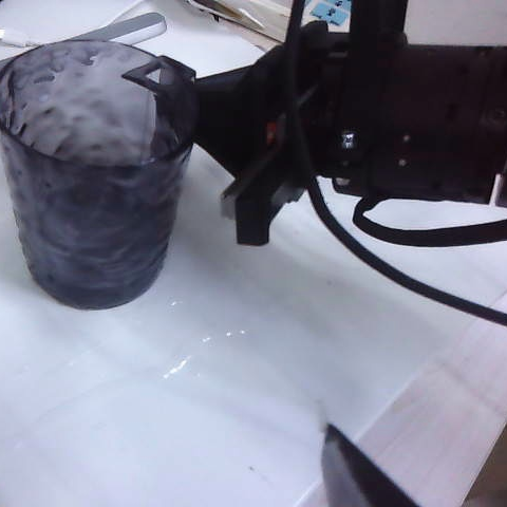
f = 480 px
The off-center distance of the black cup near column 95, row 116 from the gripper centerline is 3.2 cm to the left.
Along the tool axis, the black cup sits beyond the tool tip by 15.6 cm.
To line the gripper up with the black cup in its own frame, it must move 2.9 cm up.
